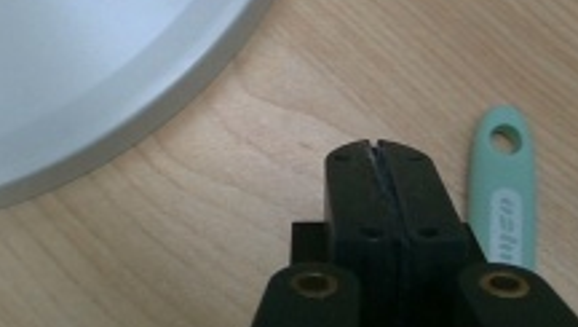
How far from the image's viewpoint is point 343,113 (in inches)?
5.56

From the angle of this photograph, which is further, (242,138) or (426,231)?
(242,138)

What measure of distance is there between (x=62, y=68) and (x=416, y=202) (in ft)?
0.306

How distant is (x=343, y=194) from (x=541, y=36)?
0.283ft

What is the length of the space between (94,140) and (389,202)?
0.074m

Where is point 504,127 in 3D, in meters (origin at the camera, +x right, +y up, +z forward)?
(0.051, 0.009, 0.135)

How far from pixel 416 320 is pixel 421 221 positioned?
1.4 cm

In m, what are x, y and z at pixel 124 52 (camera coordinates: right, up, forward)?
(-0.038, 0.026, 0.138)

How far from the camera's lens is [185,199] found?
0.138m

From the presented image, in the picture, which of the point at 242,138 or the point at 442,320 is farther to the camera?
the point at 242,138

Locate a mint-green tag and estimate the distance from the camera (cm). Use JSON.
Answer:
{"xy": [501, 188], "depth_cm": 13.0}

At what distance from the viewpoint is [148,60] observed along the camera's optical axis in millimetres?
137

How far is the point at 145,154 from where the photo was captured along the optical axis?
5.57 inches

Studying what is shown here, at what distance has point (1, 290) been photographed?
0.442ft

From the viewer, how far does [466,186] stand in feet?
0.442

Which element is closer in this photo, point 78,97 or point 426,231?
point 426,231

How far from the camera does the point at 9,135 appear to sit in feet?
0.441

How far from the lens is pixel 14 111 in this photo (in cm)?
13.6
